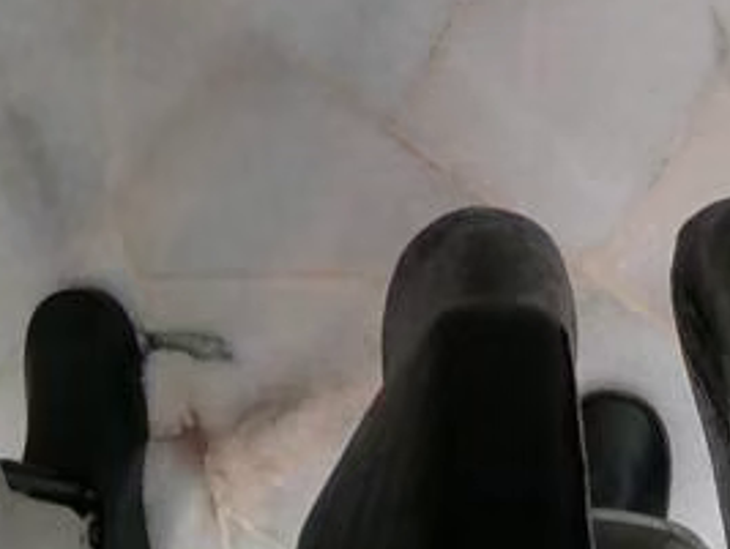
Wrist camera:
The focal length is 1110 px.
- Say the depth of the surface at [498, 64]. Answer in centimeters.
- approx. 63.2 cm
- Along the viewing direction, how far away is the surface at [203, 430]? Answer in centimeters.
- approx. 67.0 cm
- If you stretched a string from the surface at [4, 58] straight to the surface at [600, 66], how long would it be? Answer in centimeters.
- approx. 36.1 cm
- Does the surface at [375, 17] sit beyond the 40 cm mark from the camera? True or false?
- true
